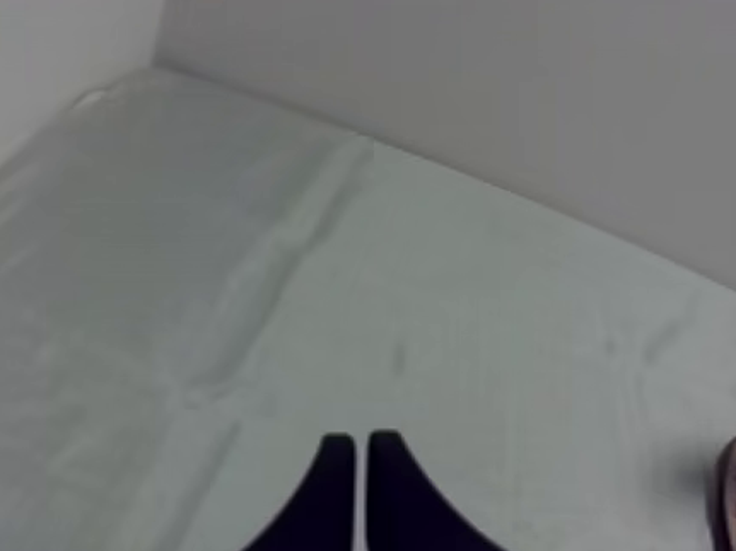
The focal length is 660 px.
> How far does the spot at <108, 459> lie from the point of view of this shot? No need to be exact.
0.30m
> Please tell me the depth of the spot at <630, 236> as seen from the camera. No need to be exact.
0.67m
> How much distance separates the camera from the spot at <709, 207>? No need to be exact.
0.64m
